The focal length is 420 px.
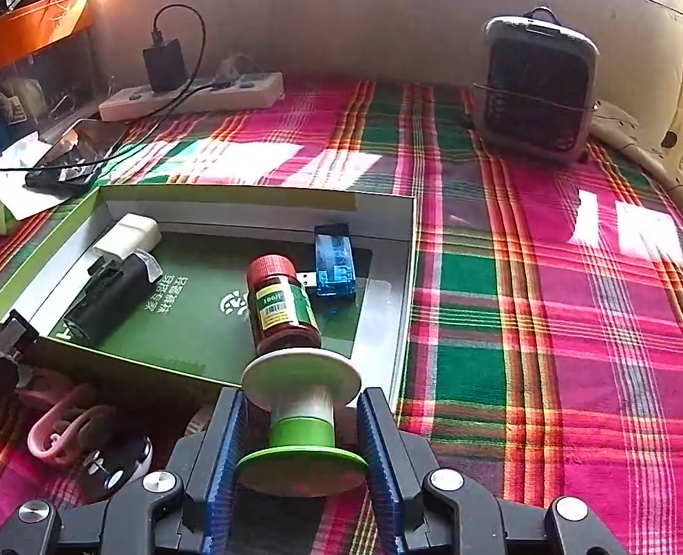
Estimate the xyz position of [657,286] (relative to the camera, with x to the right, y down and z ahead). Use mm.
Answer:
(237, 3, 250)

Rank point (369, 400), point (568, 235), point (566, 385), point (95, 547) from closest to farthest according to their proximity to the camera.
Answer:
point (95, 547) → point (369, 400) → point (566, 385) → point (568, 235)

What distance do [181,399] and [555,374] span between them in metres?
0.191

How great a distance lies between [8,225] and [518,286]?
43.3 cm

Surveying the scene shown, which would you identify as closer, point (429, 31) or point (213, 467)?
point (213, 467)

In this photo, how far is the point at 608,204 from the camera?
32.8cm

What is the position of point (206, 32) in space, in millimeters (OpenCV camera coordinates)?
(-195, -377, 543)

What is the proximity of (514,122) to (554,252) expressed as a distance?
0.154 metres

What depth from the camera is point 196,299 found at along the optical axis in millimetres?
244

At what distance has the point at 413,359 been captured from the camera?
0.214 metres

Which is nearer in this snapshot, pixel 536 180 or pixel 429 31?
pixel 536 180

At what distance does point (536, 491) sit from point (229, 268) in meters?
0.217

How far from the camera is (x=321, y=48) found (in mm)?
535

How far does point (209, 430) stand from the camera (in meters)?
0.093

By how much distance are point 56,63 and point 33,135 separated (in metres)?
0.262

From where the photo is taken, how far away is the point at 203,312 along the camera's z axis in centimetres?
23.7

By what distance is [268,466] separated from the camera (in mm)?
90

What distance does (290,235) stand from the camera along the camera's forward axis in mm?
284

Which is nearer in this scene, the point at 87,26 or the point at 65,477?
the point at 65,477

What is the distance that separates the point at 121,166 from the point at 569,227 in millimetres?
421

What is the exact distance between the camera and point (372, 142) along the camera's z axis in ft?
1.304

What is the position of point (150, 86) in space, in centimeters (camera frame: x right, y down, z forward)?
(-25.2, -26.4, 49.2)

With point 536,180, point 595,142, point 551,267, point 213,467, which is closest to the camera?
point 213,467
